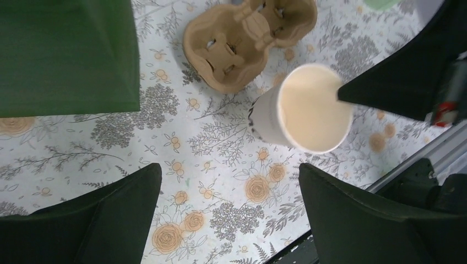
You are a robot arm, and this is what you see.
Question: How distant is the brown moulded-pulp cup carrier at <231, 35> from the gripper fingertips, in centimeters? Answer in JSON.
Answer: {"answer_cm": 25.4}

